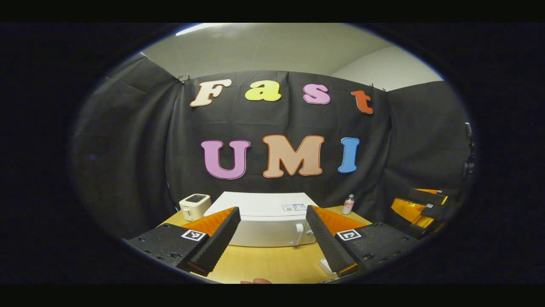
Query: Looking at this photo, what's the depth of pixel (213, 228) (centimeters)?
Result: 8.0 centimeters
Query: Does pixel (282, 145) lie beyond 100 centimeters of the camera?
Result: nope
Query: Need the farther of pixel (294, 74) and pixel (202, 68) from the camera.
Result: pixel (202, 68)
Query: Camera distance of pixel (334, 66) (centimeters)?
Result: 136.5 centimeters
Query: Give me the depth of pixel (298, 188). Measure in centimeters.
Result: 76.0 centimeters
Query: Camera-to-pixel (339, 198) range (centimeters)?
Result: 71.4 centimeters
